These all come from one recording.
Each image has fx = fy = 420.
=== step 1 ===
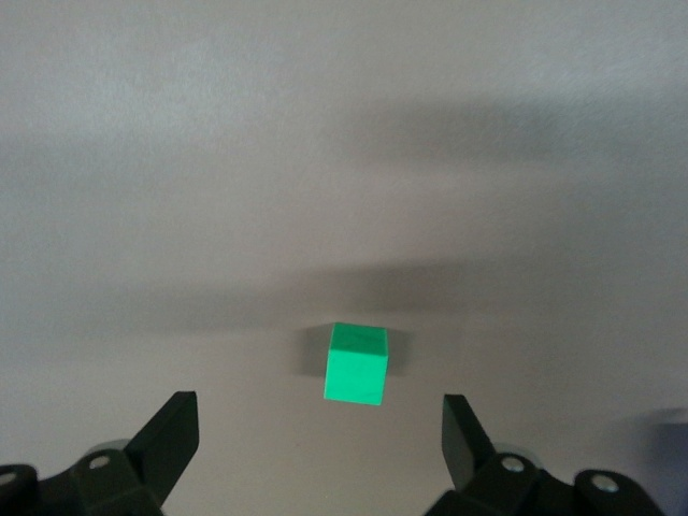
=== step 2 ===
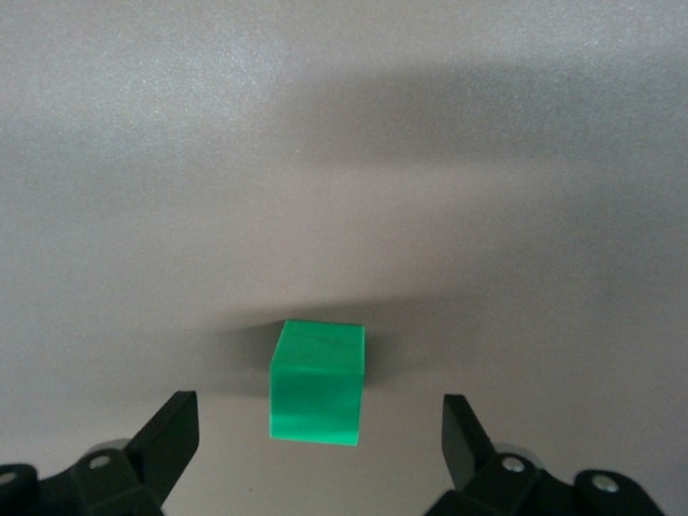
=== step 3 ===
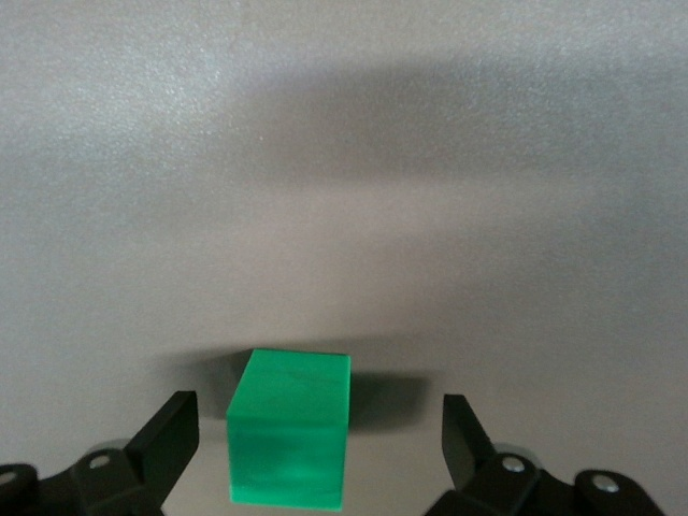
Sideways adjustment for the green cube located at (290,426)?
Left by 0.5 cm.
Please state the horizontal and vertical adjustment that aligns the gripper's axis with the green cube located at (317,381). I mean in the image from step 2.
Left by 0.0 cm, then up by 2.2 cm.
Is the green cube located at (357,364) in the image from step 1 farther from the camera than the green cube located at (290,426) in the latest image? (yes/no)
Yes.
